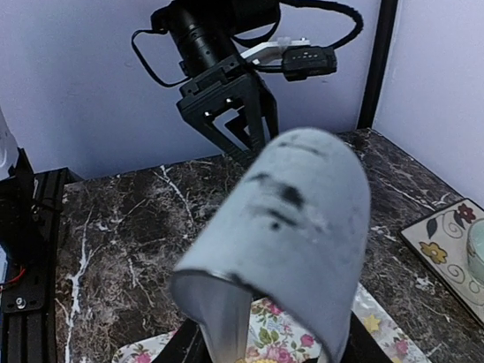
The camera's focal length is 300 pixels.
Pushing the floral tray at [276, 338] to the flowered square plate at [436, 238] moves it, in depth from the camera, farther
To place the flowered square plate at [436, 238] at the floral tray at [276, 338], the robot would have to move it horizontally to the left in the image.
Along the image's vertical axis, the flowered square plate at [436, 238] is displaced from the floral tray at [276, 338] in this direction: up.
